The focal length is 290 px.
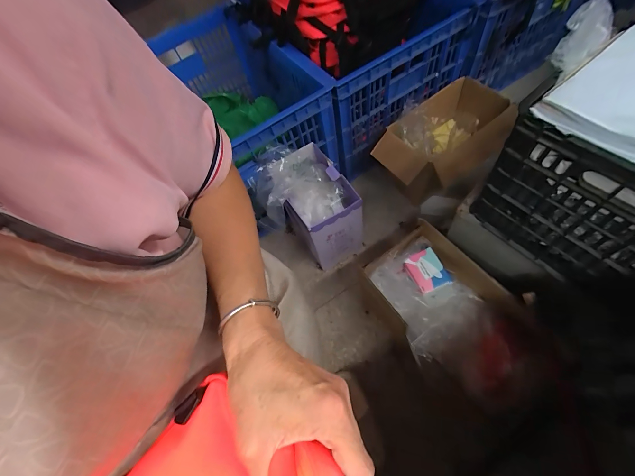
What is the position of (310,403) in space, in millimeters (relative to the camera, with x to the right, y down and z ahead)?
(-5, 109, 193)

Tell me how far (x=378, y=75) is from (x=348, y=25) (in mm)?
169

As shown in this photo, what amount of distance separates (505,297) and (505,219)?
19.7 cm

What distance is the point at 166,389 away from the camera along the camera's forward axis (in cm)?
19.6

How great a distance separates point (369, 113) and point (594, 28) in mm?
673

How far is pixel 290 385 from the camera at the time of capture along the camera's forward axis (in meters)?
0.200

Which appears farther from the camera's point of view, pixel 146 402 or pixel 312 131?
pixel 312 131

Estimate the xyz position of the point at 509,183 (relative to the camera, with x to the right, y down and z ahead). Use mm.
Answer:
(355, -101, 541)

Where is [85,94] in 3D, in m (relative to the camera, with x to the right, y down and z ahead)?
(-0.113, -0.070, 0.143)

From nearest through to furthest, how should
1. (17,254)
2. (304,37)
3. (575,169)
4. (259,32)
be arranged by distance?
(17,254), (575,169), (304,37), (259,32)

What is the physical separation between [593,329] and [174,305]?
77.2cm

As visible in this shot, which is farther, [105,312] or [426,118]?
[426,118]

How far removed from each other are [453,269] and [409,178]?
369mm

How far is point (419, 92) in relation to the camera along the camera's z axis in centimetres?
119.3

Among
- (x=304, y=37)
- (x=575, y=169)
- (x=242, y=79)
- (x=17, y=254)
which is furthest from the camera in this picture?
(x=242, y=79)

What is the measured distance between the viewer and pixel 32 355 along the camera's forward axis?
12.3 centimetres

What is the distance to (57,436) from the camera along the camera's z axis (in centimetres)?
12.8

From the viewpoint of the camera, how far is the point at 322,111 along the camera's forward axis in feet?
3.025

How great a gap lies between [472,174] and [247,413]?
1.199m

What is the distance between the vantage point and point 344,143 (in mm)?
1073

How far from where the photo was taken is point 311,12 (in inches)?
33.88

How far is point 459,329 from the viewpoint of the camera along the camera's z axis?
700mm

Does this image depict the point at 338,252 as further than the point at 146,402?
Yes
